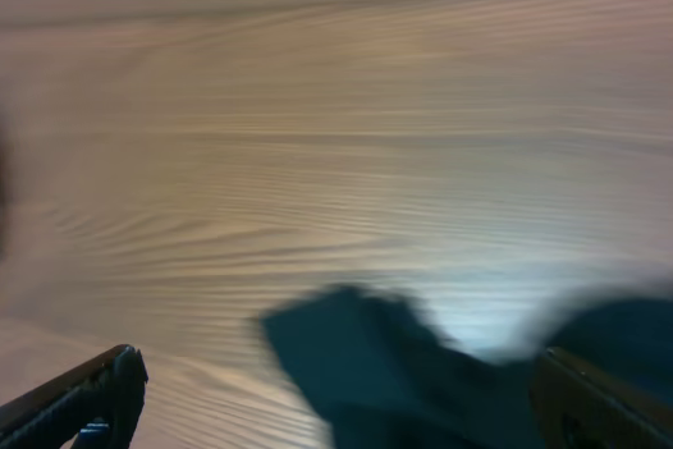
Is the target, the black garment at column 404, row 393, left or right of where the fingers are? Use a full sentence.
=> Horizontally, the black garment is offset from the gripper to the right.
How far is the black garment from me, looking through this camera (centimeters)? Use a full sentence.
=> In this image, the depth of the black garment is roughly 28.5 centimetres.
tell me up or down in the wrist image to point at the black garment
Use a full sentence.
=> Per the wrist feed, pointing the jaws at the black garment needs a move down.
